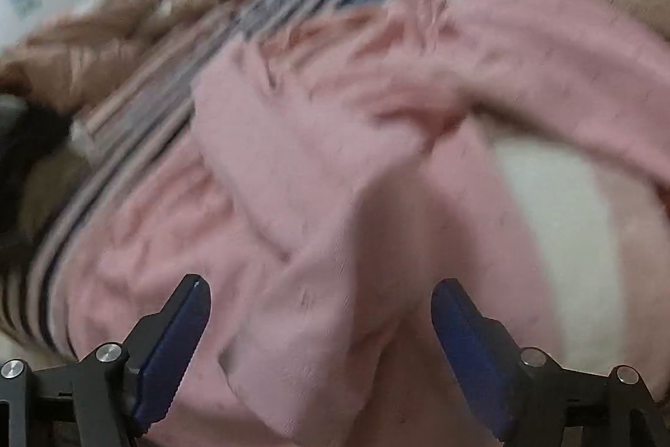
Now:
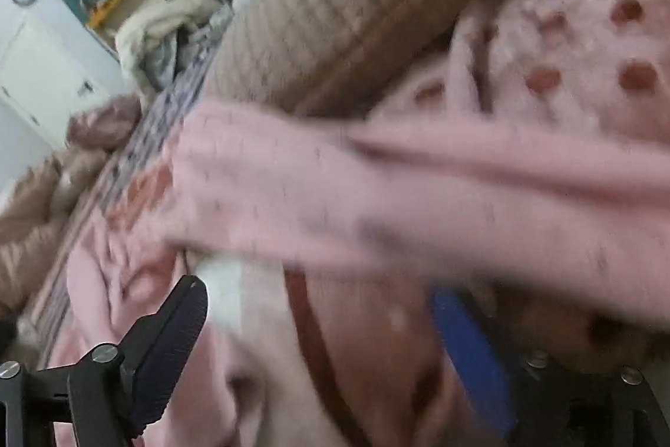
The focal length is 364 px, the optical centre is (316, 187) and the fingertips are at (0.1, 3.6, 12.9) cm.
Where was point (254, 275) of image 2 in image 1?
[615, 180]
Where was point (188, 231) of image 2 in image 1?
[522, 98]
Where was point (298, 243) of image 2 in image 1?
out of view
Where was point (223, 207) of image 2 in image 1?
[572, 95]
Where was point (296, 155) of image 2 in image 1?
out of view
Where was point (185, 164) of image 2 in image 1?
[509, 32]
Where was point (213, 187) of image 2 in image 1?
[563, 71]
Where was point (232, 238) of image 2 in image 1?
[583, 132]
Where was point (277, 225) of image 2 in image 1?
[650, 143]
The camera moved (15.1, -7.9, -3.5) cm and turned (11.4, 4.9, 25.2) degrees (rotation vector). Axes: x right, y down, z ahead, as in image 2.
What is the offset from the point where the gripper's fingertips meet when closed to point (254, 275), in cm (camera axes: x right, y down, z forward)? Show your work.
In image 1: (615, 180)
Lens distortion: too large to triangulate
Estimated depth: about 17.8 cm
Right of the camera = (x - centre x) * depth / focal length = (254 - 316) * 17.8 / 364 = -3.0 cm
Down from the camera = (y - centre y) * depth / focal length = (275 - 187) * 17.8 / 364 = 4.3 cm
From the fingertips = (right, down, depth) - fingertips = (-3.0, 4.3, 17.8) - (0.1, 3.6, 12.9) = (-3.1, 0.7, 4.9) cm
Would the fingertips close on that exact spot? no
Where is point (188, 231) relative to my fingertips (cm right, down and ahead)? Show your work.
In image 1: (522, 98)
Lens distortion: too large to triangulate
Estimated depth: about 22.1 cm
Right of the camera: about -8.2 cm
Down from the camera: about 2.8 cm
From the fingertips = (right, down, depth) - fingertips = (-8.2, 2.8, 22.1) - (0.1, 3.6, 12.9) = (-8.3, -0.8, 9.2) cm
Would the fingertips close on that exact spot? no
